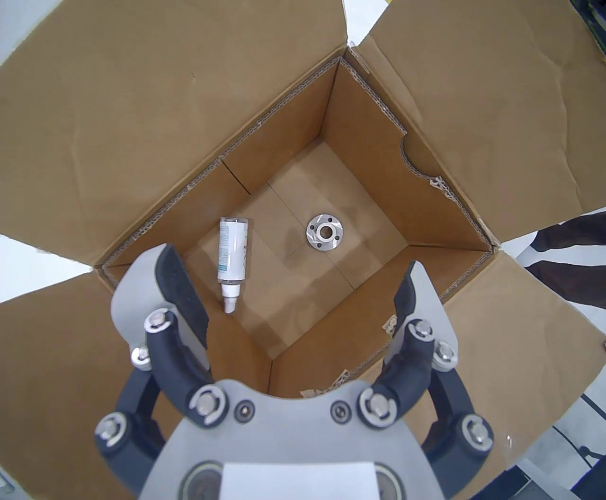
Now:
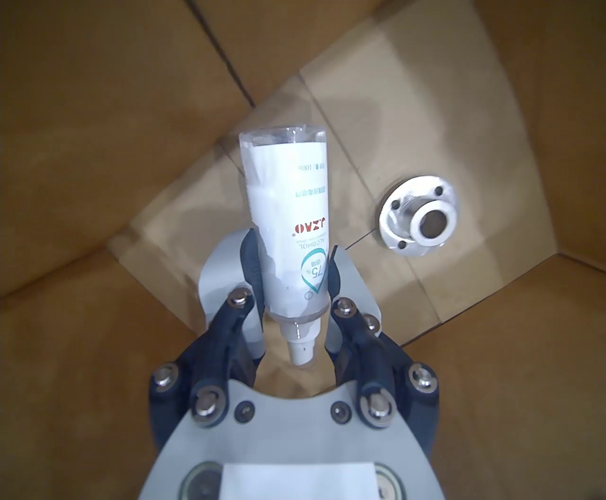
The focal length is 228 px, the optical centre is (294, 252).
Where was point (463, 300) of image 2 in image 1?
[361, 276]
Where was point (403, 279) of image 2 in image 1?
[326, 266]
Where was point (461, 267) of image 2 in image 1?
[355, 257]
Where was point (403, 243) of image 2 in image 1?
[319, 244]
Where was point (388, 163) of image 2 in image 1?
[307, 209]
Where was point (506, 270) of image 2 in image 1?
[380, 257]
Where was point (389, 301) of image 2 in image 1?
[324, 278]
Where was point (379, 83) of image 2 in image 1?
[299, 179]
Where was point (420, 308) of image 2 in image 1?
[339, 282]
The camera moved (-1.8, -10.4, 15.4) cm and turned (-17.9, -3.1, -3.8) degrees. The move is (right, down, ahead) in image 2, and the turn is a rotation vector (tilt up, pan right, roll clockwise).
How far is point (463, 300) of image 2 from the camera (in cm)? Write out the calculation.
In image 1: (361, 276)
Lens distortion: too large to triangulate
Estimated depth ≈ 18.3 cm
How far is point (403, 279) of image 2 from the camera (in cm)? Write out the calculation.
In image 1: (326, 266)
Lens distortion: small
Without the rotation = (326, 266) rotated by (17.9, 3.1, 3.8) degrees = (341, 196)
Parallax in y = 196 - 279 = -83 px
Pixels from centre = 196 - 252 = -56 px
Depth = (focal length × move down - pixels from centre × move ahead) / parallax = (228 × (-10.4) - (-56) × 15.4) / (-83) = (-2371.2 - (-862.4)) / (-83) = -1508.8 / (-83) = 18.2 cm
